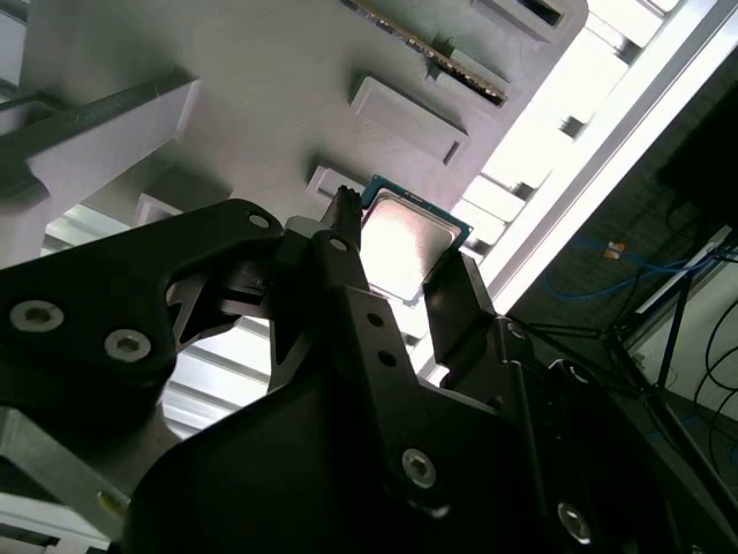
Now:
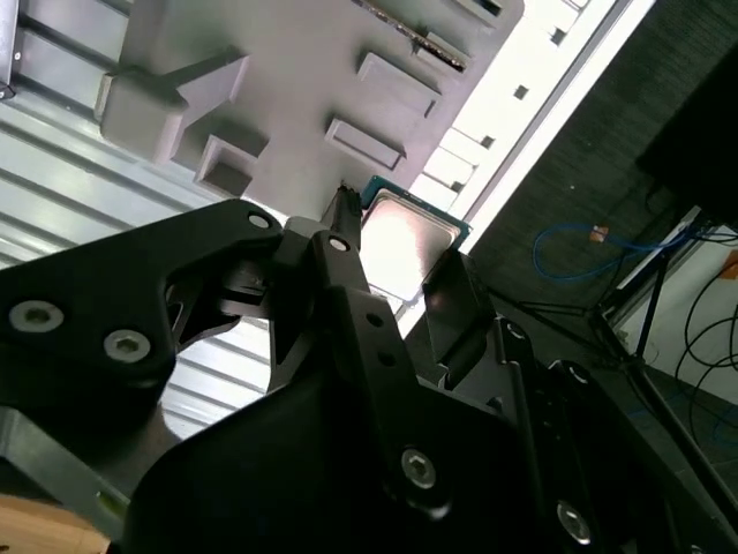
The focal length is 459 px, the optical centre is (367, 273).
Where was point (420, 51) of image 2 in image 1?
[440, 76]
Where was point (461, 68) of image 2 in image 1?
[499, 100]
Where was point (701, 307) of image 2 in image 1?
[724, 330]
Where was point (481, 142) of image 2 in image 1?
[515, 191]
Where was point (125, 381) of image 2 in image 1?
on the gripper
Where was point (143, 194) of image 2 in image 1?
hidden
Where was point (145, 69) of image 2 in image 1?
[57, 98]
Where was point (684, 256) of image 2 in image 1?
[706, 277]
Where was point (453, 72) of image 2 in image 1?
[486, 104]
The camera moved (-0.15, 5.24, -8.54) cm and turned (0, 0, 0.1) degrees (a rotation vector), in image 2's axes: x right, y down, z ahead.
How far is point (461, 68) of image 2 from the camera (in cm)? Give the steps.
Match in image 1: (499, 100)
Lens distortion: small
Corrected for the turn = (499, 100) rotated by (0, 0, -0.1) degrees = (499, 100)
Parallax in x = 499 − 461 = 38 px
Pixels from centre = 499 − 367 = 132 px
Depth = (focal length × move right − pixels from centre × move ahead) ÷ parallax = (459 × (-0.15) − 132 × (-8.54)) ÷ 38 = (-68.85 − (-1127.28)) ÷ 38 = 1058.43 ÷ 38 = 27.9 cm
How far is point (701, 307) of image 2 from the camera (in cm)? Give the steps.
Match in image 1: (724, 330)
Lens distortion: small
Corrected for the turn = (724, 330) rotated by (0, 0, -0.1) degrees = (724, 329)
Parallax in x = 724 − 701 = 23 px
Pixels from centre = 724 − 367 = 357 px
Depth = (focal length × move right − pixels from centre × move ahead) ÷ parallax = (459 × (-0.15) − 357 × (-8.54)) ÷ 23 = (-68.85 − (-3048.78)) ÷ 23 = 2979.93 ÷ 23 = 129.6 cm
